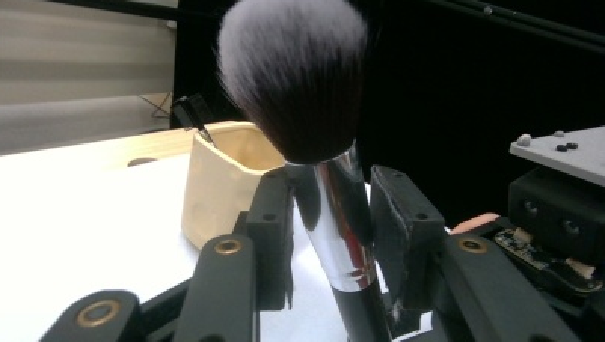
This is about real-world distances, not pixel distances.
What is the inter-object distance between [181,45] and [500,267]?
4.466 feet

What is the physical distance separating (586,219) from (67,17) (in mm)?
1571

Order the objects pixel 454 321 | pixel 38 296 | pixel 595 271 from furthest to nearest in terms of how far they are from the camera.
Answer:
1. pixel 38 296
2. pixel 595 271
3. pixel 454 321

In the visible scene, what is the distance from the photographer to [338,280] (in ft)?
0.337

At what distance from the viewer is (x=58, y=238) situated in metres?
0.270

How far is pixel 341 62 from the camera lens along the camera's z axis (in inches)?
2.82

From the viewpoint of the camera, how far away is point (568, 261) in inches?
6.18

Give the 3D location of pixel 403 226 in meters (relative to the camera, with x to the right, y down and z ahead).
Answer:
(0.023, 0.013, 0.075)

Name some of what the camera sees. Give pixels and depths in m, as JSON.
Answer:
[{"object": "silver ferrule", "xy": [338, 219], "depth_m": 0.090}]

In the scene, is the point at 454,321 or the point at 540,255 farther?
the point at 540,255

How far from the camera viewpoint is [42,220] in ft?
0.921

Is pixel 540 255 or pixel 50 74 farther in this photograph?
pixel 50 74

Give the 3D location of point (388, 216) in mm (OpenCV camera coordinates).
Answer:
(23, 12, 86)

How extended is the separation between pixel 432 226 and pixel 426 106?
825 millimetres

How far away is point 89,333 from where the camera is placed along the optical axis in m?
0.050

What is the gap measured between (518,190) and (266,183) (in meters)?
0.134

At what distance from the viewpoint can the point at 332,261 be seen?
9.8cm

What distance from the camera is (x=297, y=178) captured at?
0.291 feet
